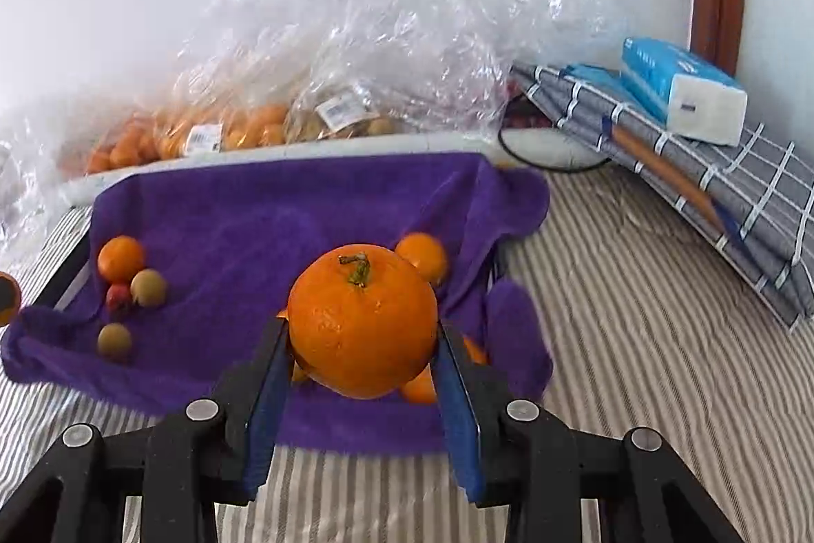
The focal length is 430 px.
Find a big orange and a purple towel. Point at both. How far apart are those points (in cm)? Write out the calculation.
Big orange: pixel (363, 313), depth: about 10.2 cm
Purple towel: pixel (229, 236), depth: about 32.7 cm
Gap in the image plane: about 10.6 cm
Depth gap = 32.7 - 10.2 = 22.5 cm
Total distance = sqrt(gap in the image plane^2 + depth gap^2) = sqrt(10.6^2 + 22.5^2) = 24.9 cm
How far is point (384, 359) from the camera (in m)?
0.102
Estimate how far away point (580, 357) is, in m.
0.202
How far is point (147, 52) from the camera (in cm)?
46.0
